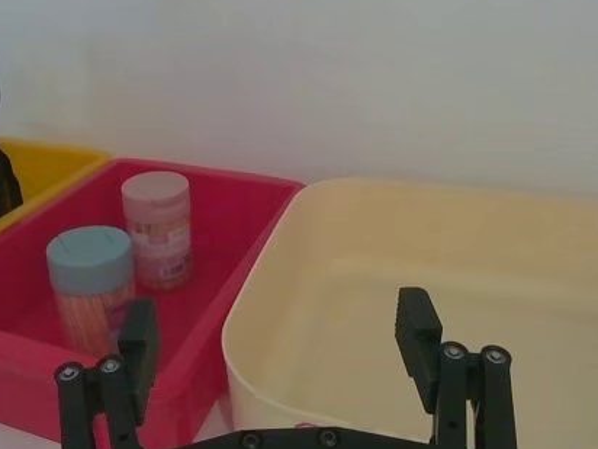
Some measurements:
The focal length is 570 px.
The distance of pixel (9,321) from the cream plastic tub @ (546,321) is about 36.6cm.
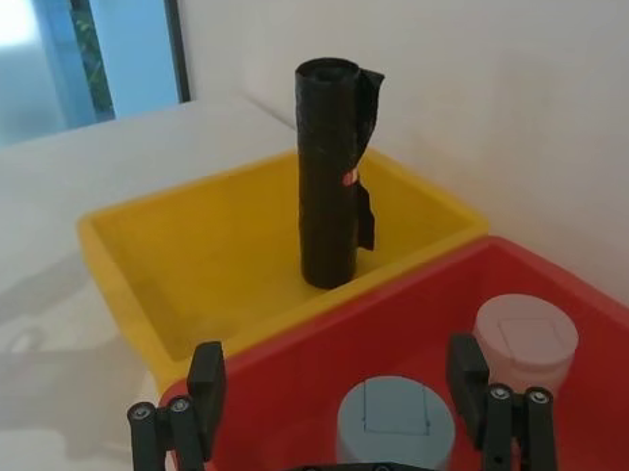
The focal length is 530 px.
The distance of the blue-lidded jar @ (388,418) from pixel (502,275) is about 15.6cm.
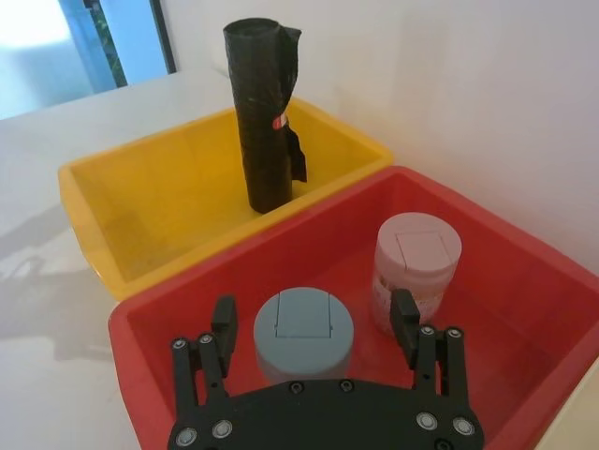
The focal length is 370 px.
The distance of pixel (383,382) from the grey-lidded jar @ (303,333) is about 9.4cm.
